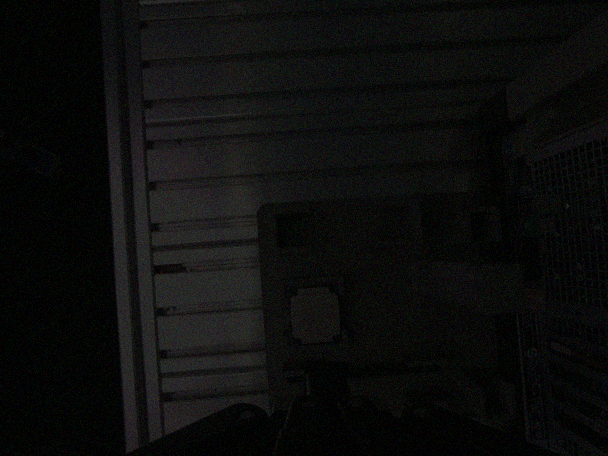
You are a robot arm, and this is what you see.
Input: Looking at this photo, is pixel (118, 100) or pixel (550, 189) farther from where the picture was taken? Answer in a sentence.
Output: The more distant is pixel (118, 100).
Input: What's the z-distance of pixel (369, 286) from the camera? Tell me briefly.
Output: 13.7 inches, roughly.
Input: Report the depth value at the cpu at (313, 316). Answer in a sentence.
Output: The camera is 13.0 inches from the cpu at (313, 316).
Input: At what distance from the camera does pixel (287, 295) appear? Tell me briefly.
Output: Somewhere near 13.2 inches.
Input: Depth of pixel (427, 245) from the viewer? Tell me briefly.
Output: Looks like 13.8 inches.
